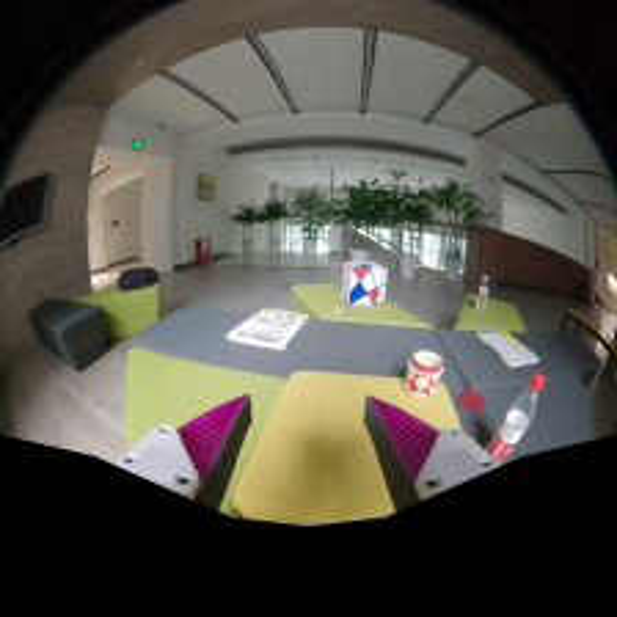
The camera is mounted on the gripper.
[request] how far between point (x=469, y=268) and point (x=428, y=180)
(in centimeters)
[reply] The distance is about 354 cm.
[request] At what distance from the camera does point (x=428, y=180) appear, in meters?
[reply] Its depth is about 5.86 m.
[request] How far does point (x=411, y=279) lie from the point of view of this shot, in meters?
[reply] Maybe 3.94 m.
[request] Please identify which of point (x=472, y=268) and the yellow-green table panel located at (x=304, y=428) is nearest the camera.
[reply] the yellow-green table panel located at (x=304, y=428)
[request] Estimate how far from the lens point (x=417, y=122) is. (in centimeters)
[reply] I'd estimate 308 cm.
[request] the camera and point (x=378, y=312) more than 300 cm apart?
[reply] No
